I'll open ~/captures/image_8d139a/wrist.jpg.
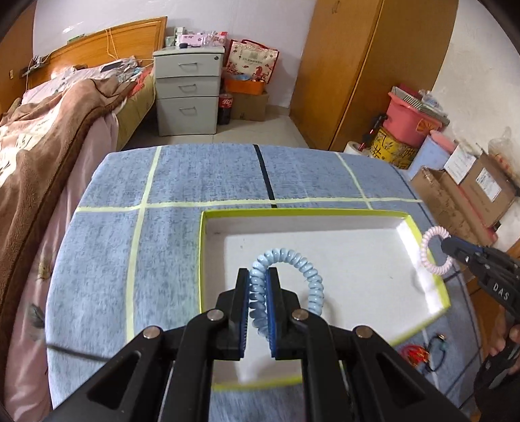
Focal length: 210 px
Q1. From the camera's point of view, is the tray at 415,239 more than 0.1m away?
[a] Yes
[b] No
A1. [a] Yes

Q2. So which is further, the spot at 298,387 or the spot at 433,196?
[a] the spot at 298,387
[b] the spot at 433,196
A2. [b] the spot at 433,196

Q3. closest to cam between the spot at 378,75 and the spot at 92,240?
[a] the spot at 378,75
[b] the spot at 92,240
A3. [b] the spot at 92,240

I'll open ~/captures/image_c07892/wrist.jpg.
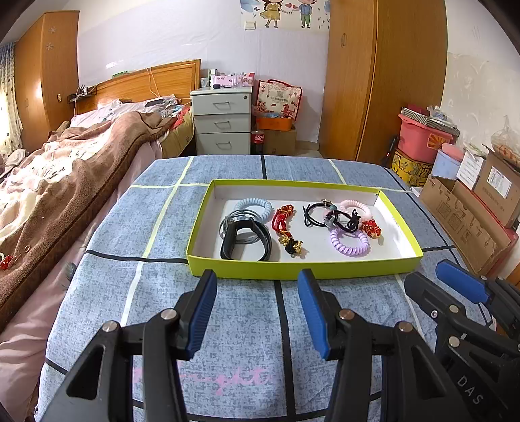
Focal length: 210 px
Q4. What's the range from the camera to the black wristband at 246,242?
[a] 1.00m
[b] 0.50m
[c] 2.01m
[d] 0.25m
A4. [d] 0.25m

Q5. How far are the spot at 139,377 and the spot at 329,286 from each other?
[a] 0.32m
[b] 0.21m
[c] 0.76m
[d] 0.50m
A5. [b] 0.21m

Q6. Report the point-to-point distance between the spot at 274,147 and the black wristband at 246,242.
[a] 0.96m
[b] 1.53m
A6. [b] 1.53m

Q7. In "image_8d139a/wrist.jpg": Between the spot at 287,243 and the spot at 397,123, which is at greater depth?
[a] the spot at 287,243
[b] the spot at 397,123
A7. [b] the spot at 397,123

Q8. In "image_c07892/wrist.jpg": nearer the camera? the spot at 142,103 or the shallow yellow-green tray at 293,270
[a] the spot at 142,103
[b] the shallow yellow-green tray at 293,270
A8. [b] the shallow yellow-green tray at 293,270

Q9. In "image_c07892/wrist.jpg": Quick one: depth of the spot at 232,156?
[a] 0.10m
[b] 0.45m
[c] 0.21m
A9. [b] 0.45m

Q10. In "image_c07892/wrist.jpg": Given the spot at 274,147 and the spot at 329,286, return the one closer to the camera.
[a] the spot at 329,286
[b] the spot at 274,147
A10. [a] the spot at 329,286

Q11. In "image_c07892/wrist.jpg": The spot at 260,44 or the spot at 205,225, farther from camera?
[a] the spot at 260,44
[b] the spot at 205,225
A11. [a] the spot at 260,44

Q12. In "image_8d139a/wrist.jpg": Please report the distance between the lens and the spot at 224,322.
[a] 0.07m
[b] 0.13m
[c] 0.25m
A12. [a] 0.07m

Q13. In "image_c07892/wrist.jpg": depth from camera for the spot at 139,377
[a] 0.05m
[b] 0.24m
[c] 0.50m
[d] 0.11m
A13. [d] 0.11m

